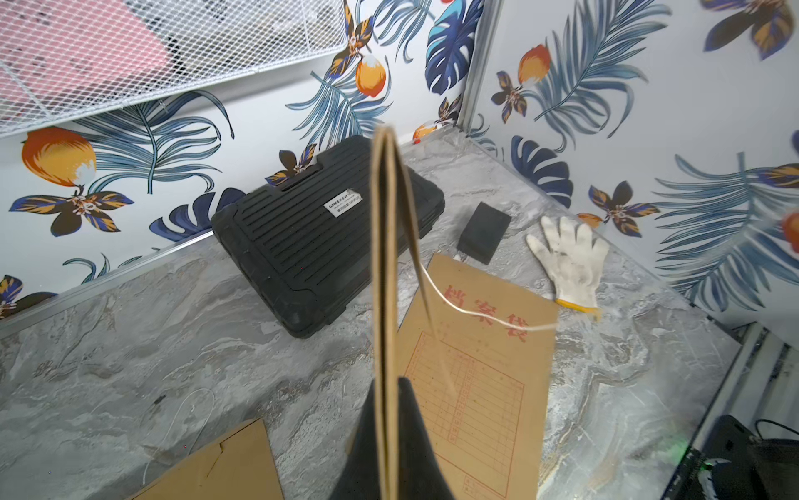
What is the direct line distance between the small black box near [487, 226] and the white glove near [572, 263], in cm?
18.2

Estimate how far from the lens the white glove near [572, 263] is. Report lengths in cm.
55.2

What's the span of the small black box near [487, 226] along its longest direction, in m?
0.107

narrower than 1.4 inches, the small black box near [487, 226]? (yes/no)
No.

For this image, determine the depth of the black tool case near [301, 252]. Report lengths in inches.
17.8

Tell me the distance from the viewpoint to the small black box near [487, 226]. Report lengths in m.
0.555

